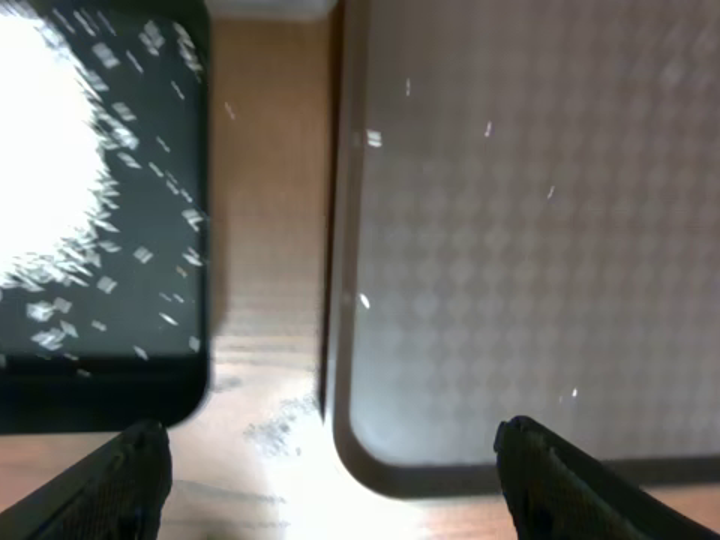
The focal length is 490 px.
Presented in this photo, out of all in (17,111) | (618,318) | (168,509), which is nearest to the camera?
(17,111)

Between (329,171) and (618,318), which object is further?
(618,318)

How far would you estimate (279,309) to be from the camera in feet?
0.809

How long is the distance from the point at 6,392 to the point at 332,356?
0.517ft

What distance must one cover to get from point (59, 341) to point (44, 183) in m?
0.075

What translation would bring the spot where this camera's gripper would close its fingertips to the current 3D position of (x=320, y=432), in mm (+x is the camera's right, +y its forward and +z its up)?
(-15, 166, -54)

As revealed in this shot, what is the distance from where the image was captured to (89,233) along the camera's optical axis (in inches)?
8.69

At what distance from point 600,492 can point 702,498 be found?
328mm

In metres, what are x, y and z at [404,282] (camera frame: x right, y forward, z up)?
(0.022, 0.254, -0.007)

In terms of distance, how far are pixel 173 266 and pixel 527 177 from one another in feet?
0.605

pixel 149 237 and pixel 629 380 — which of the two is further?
pixel 629 380

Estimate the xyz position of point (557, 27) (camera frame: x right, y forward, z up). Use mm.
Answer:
(98, 248, 121)

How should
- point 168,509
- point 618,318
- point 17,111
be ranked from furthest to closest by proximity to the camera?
point 618,318 > point 168,509 > point 17,111

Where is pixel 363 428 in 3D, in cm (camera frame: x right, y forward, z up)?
(0.2, 26.2, -8.5)

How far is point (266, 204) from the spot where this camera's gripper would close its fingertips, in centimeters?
16.1

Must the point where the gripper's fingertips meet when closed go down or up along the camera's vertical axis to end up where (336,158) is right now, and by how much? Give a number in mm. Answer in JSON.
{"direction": "up", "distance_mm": 89}

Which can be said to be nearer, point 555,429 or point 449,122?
point 449,122

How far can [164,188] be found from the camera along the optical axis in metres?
0.224

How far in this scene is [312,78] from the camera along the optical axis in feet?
0.757

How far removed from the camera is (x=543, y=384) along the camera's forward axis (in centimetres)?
27.9

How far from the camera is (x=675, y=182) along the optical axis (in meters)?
0.274

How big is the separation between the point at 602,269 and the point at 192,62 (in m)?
0.236

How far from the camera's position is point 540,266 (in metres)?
0.267

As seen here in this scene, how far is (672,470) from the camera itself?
12.02 inches

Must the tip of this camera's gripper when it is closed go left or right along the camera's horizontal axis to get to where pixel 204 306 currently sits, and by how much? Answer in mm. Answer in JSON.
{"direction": "left", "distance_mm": 70}

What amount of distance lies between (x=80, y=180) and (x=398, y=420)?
0.655 ft

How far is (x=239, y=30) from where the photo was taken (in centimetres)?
22.0
